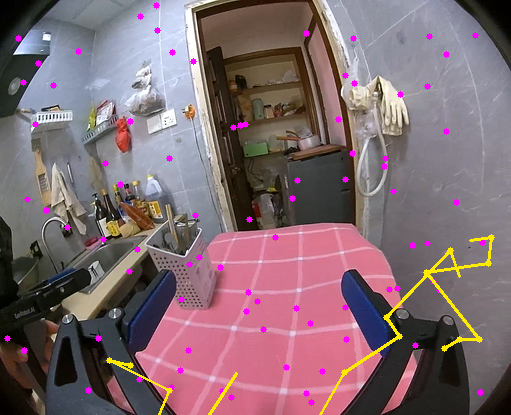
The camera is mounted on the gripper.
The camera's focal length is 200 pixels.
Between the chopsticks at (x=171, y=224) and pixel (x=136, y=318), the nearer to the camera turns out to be pixel (x=136, y=318).
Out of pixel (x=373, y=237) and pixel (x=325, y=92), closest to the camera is pixel (x=373, y=237).
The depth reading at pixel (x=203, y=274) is 37.7 cm.
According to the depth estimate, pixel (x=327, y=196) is 128.7 cm from the camera.
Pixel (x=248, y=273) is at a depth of 45.9 cm.
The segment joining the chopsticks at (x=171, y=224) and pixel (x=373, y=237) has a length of 100.7 cm.
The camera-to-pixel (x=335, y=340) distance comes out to 23.8 cm.
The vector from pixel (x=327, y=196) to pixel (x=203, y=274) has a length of 111.3 cm.
